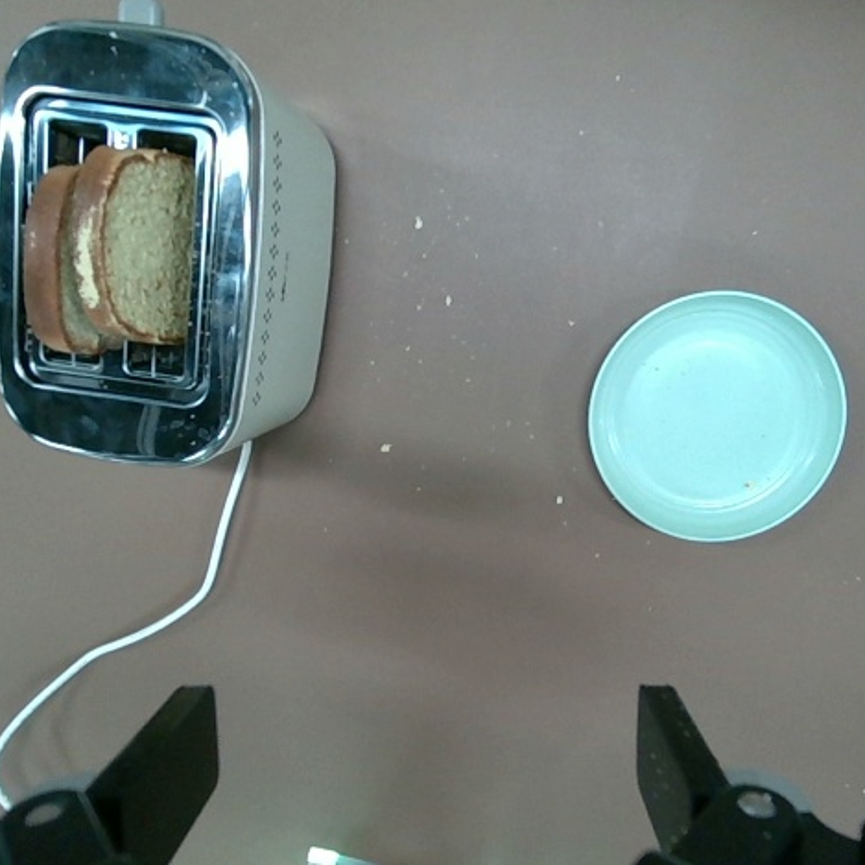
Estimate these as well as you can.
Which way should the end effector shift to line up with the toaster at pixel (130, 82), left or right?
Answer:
Hmm, left.
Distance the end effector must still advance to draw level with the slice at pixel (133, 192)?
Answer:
Roughly 0.227 m ahead of the tips.
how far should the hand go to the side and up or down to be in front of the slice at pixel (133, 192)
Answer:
0.171 m left and 0.169 m up.
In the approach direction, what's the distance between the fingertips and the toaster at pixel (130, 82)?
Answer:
0.244 m or so.
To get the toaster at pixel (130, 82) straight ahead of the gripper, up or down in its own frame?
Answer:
Shift up.
